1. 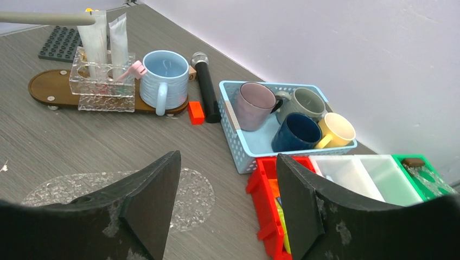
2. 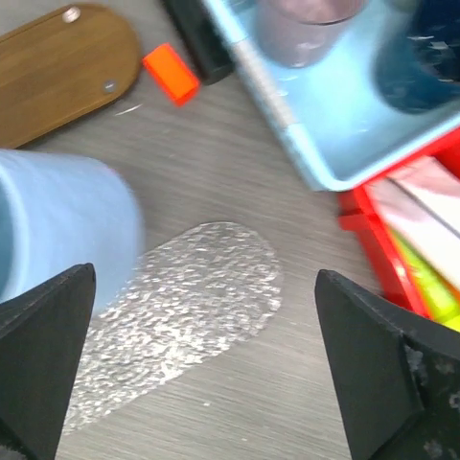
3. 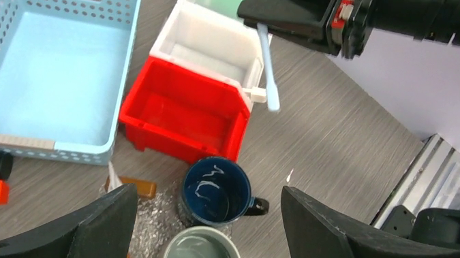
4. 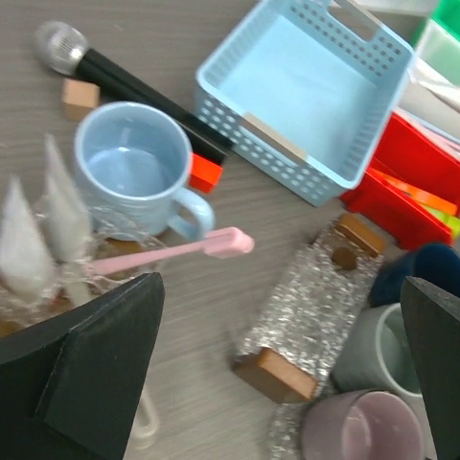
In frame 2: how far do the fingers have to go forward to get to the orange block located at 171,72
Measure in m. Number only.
0.273

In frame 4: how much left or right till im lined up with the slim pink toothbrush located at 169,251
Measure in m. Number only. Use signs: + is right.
-0.081

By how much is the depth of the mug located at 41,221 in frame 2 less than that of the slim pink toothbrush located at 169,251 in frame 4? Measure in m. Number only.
0.111

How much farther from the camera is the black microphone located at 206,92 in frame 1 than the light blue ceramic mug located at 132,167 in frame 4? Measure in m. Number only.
0.162

